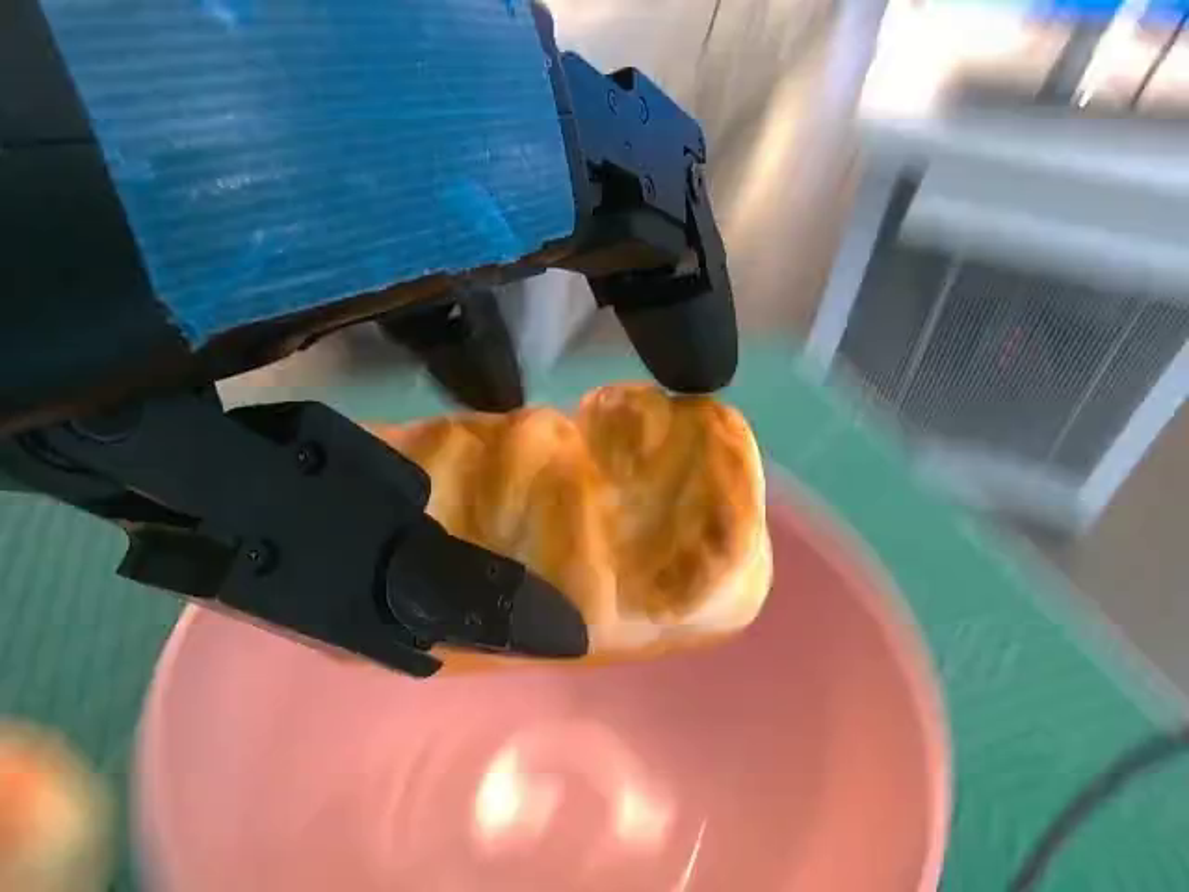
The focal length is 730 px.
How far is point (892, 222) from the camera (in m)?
1.038
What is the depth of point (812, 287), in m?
1.815
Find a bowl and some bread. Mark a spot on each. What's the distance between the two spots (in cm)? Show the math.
Bowl: at (773, 760), depth: about 23.5 cm
Bread: at (658, 530), depth: about 13.8 cm
Offset in the image plane: about 9.7 cm
Depth offset = 23.5 - 13.8 = 9.7 cm
Straight-line distance = sqrt(offset in the image plane^2 + depth offset^2) = sqrt(9.7^2 + 9.7^2) = 13.7 cm
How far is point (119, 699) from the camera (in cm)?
26.2
